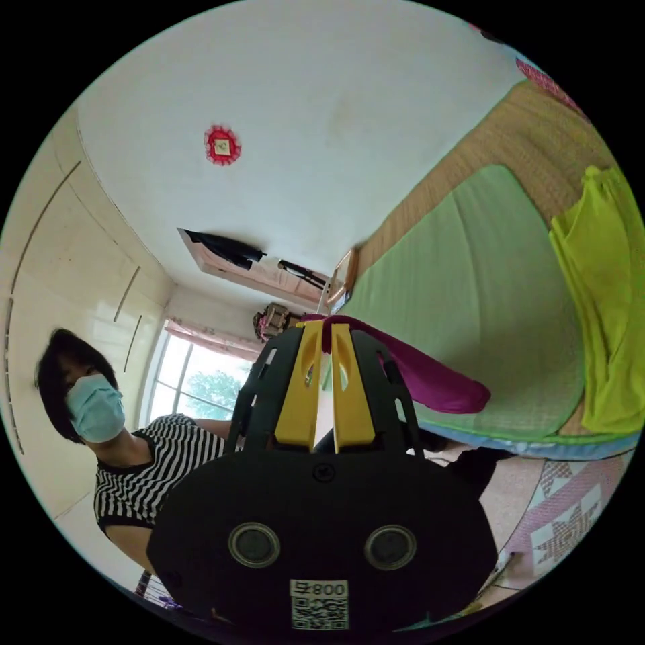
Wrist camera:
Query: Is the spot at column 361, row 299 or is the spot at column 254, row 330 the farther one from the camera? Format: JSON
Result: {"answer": "spot at column 254, row 330"}
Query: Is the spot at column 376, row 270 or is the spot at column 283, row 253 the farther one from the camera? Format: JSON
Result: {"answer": "spot at column 283, row 253"}
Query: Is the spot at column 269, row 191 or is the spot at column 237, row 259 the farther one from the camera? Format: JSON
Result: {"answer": "spot at column 237, row 259"}
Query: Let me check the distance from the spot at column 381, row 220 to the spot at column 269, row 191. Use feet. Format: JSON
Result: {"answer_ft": 2.9}
